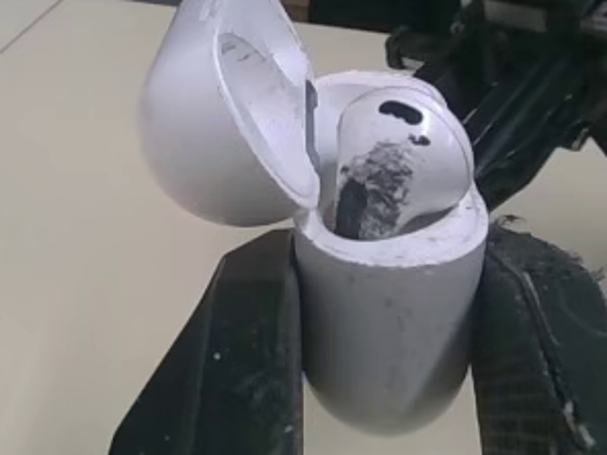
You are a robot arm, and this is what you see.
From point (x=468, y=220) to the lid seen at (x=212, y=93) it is 0.03 m.
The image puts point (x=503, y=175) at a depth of 0.20 m.
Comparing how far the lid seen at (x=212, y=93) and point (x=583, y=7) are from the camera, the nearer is the lid seen at (x=212, y=93).
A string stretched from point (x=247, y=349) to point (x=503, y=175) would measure 0.15 m.
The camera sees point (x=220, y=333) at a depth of 0.07 m.
